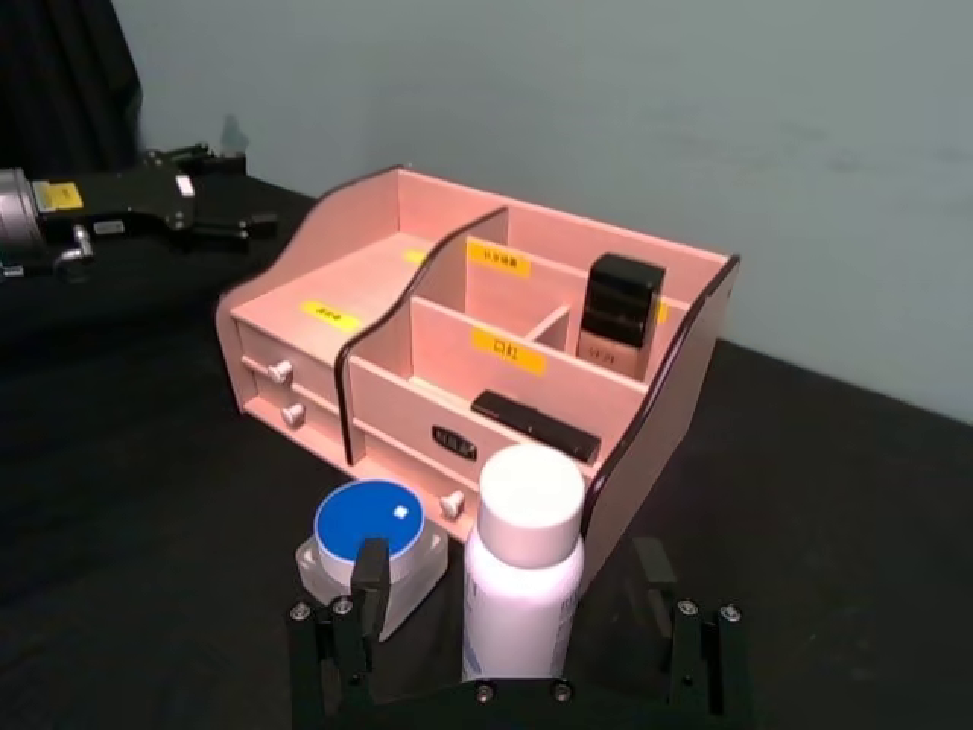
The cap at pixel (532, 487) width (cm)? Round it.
3 cm

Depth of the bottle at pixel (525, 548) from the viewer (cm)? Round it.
19 cm

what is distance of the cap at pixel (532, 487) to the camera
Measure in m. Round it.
0.20 m

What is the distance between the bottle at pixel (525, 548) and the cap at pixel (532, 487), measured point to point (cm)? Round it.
2 cm

